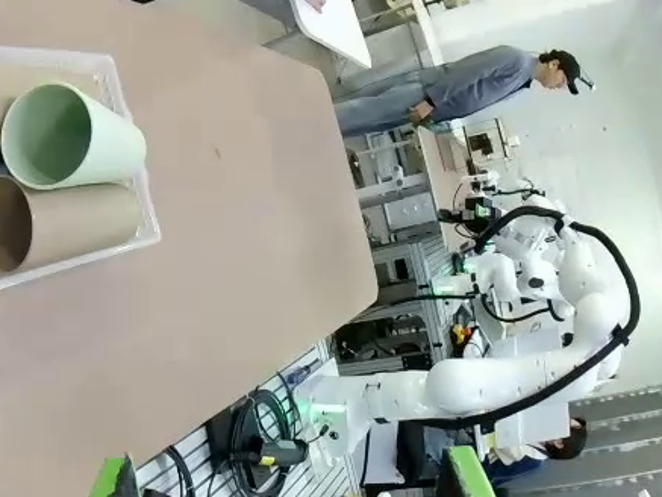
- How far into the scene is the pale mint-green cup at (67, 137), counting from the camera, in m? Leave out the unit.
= 0.45
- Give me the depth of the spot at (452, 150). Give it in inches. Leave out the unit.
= 124
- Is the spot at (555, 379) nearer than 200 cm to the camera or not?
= yes
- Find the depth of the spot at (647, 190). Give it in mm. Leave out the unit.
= 4621
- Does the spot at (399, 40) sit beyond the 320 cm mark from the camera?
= yes
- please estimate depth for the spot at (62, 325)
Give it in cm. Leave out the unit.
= 49
